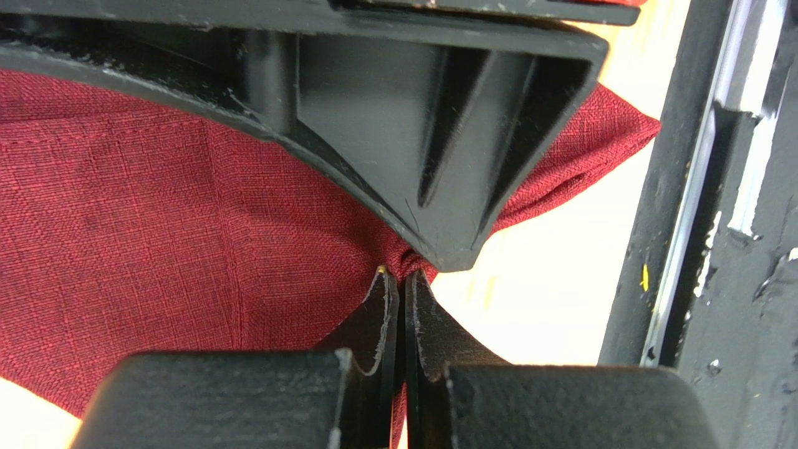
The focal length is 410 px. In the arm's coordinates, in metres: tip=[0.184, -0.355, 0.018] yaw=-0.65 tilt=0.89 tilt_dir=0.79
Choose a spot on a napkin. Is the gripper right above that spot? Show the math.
Napkin: pixel (139, 234)
Spot straight below the gripper: (398, 276)
Offset right in the picture ≈ -0.093 m
Offset up in the picture ≈ 0.016 m
Picture right, in the arm's axes = (cos(yaw), sin(yaw)) = (cos(-0.65), sin(-0.65)) = (0.796, -0.605)
Picture up, in the arm's axes = (-sin(yaw), cos(yaw)) = (0.605, 0.796)
Move = offset right × picture right + offset up × picture up = -0.093 × (0.796, -0.605) + 0.016 × (0.605, 0.796) = (-0.064, 0.069) m
New position = tip + move = (0.184, -0.355) + (-0.064, 0.069) = (0.120, -0.286) m
Distance to move = √((-0.064)² + 0.069²) = 0.094 m
Lined up (within 0.02 m)? 0.094 ≥ 0.02, so no
